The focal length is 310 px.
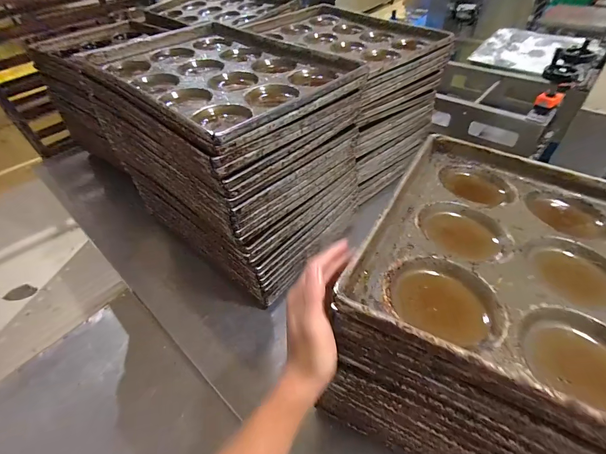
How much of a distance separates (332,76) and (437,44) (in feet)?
1.10

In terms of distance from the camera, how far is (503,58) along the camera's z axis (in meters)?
1.88

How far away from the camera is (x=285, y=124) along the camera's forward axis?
0.51 metres

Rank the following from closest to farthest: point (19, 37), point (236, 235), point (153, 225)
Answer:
point (236, 235), point (153, 225), point (19, 37)

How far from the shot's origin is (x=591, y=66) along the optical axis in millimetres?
1658

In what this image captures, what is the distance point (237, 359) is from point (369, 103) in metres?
0.68

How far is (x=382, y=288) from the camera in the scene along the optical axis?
0.29 m

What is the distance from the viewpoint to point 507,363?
0.805ft

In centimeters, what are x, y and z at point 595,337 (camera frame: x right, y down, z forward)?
(26.0, 9.8, 27.3)

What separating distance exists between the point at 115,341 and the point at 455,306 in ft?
2.79

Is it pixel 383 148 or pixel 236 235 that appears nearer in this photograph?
pixel 236 235

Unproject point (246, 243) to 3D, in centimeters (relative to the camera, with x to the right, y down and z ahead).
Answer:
(-11.0, 3.2, 59.2)

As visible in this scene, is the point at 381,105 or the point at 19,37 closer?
the point at 381,105

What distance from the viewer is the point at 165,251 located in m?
1.03

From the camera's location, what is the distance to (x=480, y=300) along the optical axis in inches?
11.71

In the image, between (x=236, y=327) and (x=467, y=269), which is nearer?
(x=467, y=269)

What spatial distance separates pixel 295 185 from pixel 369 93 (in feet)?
0.99

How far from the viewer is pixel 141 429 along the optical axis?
2.135ft

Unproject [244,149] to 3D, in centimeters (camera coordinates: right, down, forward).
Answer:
(-9.1, -12.0, 47.6)

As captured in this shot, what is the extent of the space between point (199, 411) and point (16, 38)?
6.275ft

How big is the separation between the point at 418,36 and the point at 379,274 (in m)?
0.88

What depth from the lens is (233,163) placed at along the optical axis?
1.558 ft

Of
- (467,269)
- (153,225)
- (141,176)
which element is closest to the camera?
(467,269)
